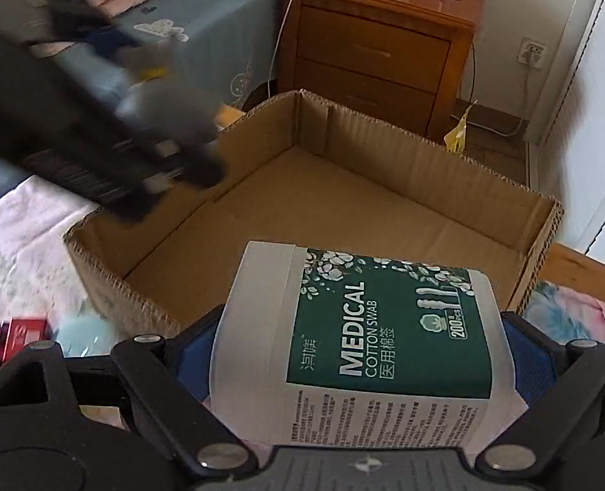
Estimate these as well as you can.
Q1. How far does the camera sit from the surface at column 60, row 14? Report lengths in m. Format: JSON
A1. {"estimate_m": 0.18}

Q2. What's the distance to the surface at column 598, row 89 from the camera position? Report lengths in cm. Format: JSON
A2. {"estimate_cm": 96}

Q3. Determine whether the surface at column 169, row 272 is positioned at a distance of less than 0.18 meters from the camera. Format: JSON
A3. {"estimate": false}

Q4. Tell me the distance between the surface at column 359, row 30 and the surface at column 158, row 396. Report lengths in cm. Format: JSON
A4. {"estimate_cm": 114}

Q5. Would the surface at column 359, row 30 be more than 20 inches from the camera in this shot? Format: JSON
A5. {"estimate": true}

